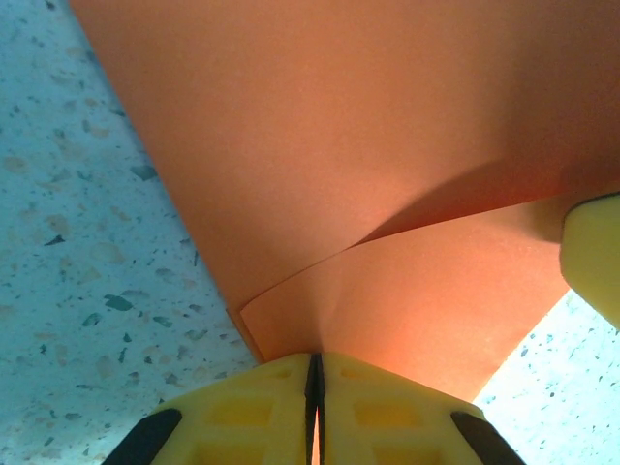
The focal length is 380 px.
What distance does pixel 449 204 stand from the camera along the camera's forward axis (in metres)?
0.09

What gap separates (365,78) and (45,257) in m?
0.07

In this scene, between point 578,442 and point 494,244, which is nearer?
point 494,244

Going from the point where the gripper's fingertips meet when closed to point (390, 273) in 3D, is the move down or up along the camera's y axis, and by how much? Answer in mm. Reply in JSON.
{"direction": "up", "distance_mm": 24}

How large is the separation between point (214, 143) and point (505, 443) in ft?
0.22

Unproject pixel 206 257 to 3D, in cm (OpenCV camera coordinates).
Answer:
(-2.1, 0.5, 7.5)

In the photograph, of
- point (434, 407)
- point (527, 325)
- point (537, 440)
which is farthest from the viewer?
point (537, 440)

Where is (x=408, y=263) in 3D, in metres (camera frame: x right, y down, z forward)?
(0.023, 0.007, 0.089)

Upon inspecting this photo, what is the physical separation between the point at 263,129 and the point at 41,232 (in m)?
0.04

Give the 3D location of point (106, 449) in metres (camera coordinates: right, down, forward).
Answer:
(-0.045, 0.048, 0.083)

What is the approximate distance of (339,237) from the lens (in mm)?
82

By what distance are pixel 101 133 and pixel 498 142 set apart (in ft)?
0.27

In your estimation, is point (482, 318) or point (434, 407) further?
point (482, 318)

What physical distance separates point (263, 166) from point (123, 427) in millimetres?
65

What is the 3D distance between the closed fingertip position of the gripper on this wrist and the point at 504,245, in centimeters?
5.7

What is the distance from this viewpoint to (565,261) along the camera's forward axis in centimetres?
7.3

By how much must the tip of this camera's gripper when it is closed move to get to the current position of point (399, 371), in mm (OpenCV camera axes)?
(23, 3, 8)

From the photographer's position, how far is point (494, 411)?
12.1 cm

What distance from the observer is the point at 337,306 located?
0.09 meters

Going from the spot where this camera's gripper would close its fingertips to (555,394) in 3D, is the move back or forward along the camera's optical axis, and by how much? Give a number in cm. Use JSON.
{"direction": "forward", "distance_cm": 3.6}

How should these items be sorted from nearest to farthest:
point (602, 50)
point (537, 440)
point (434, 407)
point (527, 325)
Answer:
1. point (434, 407)
2. point (602, 50)
3. point (527, 325)
4. point (537, 440)

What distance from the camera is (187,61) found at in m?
0.06

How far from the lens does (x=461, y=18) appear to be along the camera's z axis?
2.91 inches

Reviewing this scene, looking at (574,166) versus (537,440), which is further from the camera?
(537,440)

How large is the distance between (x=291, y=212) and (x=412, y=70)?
37mm

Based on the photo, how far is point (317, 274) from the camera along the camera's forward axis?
0.274 feet

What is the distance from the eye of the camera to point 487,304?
0.10 metres
